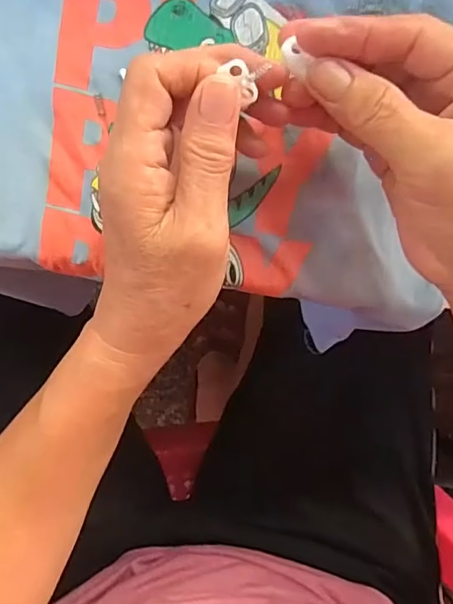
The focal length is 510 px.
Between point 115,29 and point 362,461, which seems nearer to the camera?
point 115,29

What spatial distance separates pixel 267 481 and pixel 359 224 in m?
0.258

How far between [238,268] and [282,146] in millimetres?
70

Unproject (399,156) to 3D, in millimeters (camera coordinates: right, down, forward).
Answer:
(68, -58, 203)

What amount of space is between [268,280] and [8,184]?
0.148m

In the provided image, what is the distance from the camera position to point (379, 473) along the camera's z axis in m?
0.424

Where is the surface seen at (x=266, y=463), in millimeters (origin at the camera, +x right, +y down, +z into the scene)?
(33, 136, 451)

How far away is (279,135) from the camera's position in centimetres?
27.0

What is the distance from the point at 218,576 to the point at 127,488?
129mm

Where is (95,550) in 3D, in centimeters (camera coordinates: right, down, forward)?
(-11.0, 20.5, 43.5)

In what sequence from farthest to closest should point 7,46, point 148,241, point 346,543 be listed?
point 346,543
point 7,46
point 148,241

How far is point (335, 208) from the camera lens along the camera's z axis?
0.276 meters

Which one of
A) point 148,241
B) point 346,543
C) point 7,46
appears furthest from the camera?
point 346,543

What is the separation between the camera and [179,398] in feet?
2.704

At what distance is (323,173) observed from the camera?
0.274 m

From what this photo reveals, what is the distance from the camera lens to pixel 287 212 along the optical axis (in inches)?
10.90

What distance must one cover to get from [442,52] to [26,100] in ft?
0.648

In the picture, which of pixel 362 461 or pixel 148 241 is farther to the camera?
pixel 362 461

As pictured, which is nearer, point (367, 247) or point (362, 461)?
point (367, 247)

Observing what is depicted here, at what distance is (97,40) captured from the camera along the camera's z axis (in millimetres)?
255

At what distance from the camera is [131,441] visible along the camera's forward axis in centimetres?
47.1

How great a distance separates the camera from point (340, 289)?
0.922 ft

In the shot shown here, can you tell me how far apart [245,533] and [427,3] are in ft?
1.317
